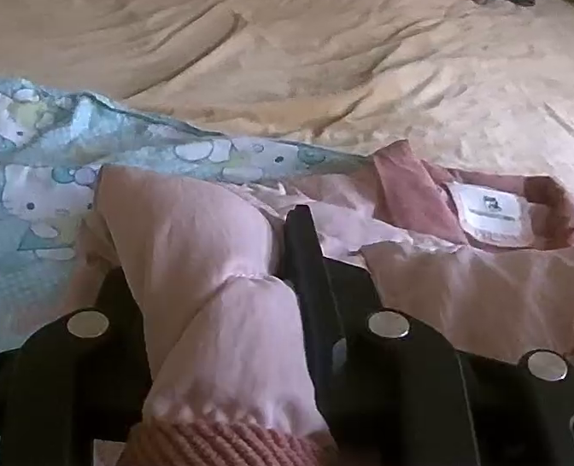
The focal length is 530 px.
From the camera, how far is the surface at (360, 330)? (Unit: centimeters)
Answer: 7.9
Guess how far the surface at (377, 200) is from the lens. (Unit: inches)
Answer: 16.4
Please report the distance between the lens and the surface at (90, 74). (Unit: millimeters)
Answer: 542
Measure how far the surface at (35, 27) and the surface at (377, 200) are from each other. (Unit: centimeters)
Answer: 50.1
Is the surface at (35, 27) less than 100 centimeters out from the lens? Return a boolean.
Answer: true
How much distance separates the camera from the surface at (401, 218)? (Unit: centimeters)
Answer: 40.5
